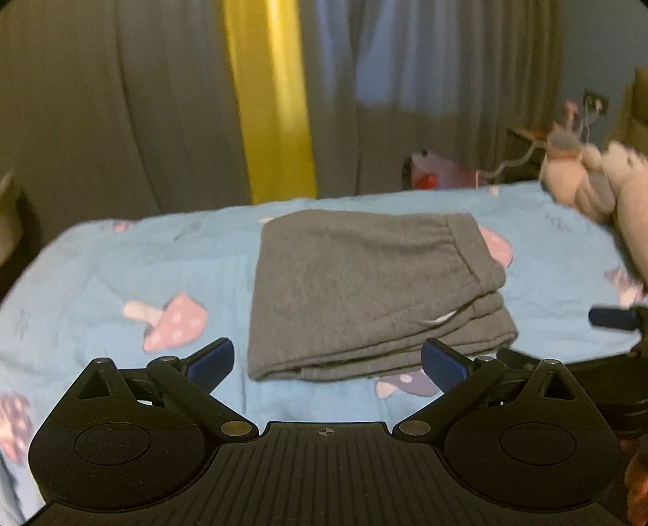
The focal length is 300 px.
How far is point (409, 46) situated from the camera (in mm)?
1026

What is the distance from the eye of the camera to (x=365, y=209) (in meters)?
0.62

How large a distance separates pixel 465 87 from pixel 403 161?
513 mm

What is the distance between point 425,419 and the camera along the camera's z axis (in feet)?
0.21

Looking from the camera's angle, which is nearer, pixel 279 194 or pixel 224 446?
pixel 224 446

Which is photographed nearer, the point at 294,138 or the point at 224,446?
the point at 224,446

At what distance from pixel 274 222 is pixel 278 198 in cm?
89.6

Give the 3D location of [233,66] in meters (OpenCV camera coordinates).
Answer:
(-0.380, -0.798, 0.958)

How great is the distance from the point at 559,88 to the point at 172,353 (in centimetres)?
211.2

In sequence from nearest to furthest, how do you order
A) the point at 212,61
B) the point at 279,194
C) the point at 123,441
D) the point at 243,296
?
the point at 123,441 < the point at 243,296 < the point at 212,61 < the point at 279,194

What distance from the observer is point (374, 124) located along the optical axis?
3.985 ft

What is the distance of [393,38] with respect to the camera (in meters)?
0.99

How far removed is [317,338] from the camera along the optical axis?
321 millimetres

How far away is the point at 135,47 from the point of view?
29.63 inches

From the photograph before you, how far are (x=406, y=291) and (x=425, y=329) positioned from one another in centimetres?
5.9

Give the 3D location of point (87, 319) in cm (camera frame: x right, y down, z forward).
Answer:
(-40.4, 8.3, 38.2)

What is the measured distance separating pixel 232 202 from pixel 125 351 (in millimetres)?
1036

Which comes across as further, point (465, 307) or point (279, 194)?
point (279, 194)

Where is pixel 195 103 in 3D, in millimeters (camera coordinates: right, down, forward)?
(-527, -651, 980)

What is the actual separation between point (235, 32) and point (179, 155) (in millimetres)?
563

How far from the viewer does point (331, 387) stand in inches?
12.99

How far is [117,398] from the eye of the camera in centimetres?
6.1

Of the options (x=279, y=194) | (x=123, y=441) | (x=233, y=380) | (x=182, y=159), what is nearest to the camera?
(x=123, y=441)
